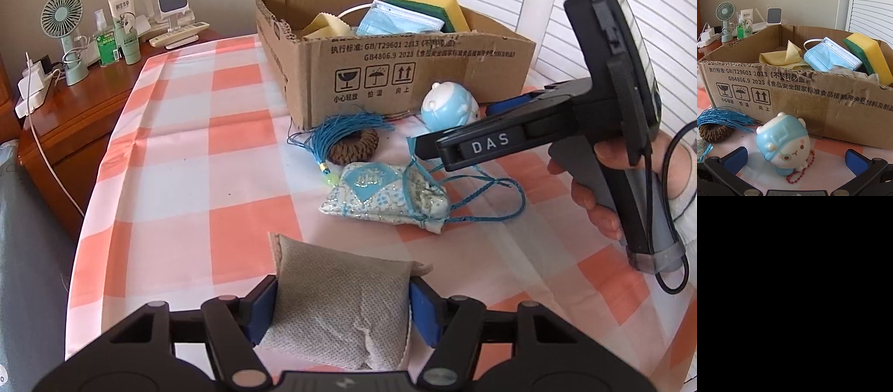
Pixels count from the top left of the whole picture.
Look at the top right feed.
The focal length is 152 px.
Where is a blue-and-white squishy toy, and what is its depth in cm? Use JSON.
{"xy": [785, 141], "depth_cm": 11.7}
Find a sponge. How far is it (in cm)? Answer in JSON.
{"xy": [873, 56], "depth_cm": 16.9}
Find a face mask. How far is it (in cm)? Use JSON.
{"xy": [828, 56], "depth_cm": 21.7}
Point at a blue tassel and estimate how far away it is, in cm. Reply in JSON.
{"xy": [721, 117], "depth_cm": 16.3}
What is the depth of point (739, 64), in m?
0.130
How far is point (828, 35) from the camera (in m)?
0.305
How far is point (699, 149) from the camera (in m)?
0.133
